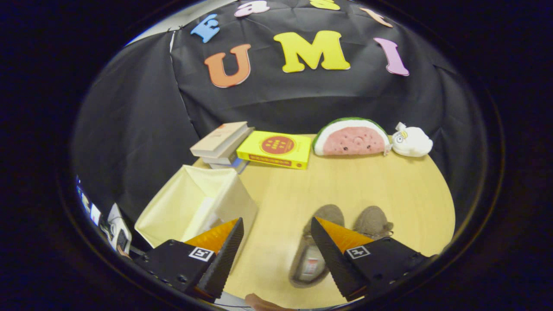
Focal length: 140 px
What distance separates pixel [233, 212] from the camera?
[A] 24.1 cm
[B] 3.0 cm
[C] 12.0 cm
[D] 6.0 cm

[A]

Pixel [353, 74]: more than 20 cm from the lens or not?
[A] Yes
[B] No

[A]

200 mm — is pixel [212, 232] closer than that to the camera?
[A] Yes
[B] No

[A]

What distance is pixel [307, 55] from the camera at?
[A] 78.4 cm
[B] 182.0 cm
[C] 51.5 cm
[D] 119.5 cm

[C]

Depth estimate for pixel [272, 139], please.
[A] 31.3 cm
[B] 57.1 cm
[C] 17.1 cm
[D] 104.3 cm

[B]

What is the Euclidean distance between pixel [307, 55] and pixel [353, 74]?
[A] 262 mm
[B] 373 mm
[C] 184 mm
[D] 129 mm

[A]

